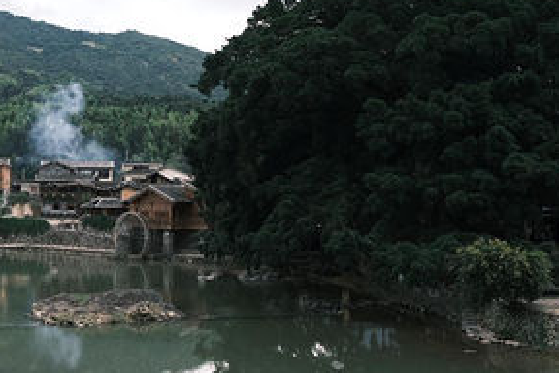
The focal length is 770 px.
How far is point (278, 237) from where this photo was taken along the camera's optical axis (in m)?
25.9

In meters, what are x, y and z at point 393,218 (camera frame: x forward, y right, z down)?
(25.09, 3.48, 0.96)

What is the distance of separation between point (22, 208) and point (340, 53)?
4791cm

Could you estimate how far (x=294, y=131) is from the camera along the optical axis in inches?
1147

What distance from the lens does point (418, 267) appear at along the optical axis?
22365 millimetres

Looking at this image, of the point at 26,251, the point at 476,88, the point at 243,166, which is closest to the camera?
the point at 476,88

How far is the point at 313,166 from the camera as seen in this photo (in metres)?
28.1

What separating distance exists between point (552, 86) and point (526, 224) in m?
4.57

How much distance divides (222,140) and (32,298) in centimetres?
1026

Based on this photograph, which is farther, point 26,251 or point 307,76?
point 26,251

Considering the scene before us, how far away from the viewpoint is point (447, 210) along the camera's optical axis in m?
24.9

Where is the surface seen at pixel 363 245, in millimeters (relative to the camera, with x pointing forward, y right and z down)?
(24352, 2501, 1761)

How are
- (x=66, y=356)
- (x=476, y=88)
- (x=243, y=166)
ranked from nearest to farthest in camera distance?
(x=66, y=356) < (x=476, y=88) < (x=243, y=166)

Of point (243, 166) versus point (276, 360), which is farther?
point (243, 166)

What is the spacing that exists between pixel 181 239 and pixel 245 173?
2132cm

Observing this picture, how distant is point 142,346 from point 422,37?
1274 centimetres

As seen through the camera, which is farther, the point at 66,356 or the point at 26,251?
the point at 26,251

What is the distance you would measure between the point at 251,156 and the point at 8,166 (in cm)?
5339

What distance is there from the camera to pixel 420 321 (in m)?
25.3

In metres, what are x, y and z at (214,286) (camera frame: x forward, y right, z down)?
(35.55, -3.01, 4.54)

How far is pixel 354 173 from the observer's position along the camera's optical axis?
27457mm

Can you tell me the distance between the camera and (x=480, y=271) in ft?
71.3

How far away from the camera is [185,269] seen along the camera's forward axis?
43.9 m
